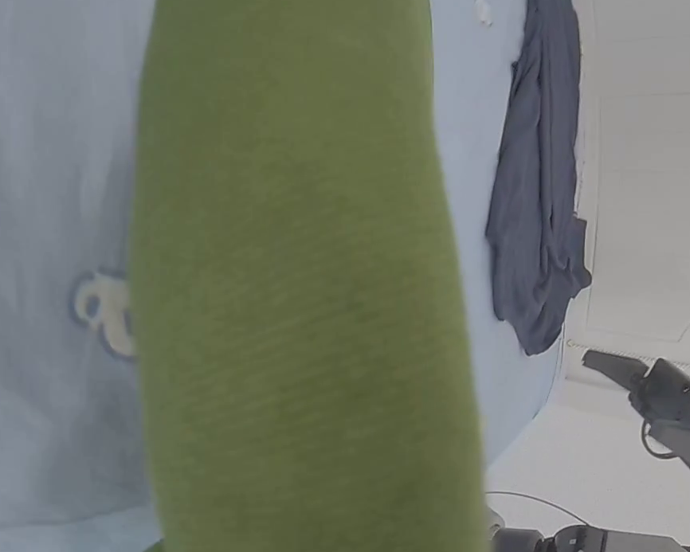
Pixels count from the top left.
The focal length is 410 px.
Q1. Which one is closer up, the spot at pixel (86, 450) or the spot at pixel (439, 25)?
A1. spot at pixel (86, 450)

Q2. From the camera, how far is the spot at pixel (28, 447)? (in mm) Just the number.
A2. 128

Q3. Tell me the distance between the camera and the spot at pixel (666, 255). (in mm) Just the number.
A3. 709

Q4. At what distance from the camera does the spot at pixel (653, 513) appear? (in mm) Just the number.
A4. 705

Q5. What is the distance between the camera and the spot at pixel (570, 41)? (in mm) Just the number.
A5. 668

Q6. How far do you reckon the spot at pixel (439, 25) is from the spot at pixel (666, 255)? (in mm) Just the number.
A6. 709

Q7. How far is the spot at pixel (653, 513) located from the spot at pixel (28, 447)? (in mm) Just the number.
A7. 1068

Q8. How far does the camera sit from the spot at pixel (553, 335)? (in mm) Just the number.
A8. 630

